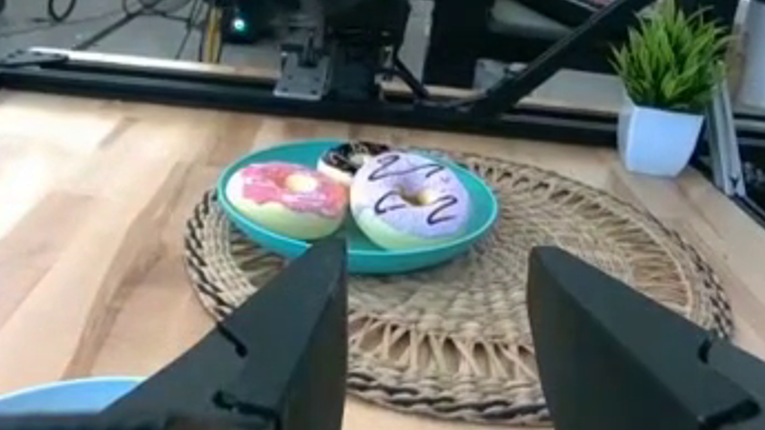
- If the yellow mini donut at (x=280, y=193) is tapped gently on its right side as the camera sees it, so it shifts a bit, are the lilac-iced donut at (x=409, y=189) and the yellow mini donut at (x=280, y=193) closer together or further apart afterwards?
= further apart
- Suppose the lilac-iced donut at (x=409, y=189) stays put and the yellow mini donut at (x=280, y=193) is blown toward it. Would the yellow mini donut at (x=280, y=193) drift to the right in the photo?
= yes
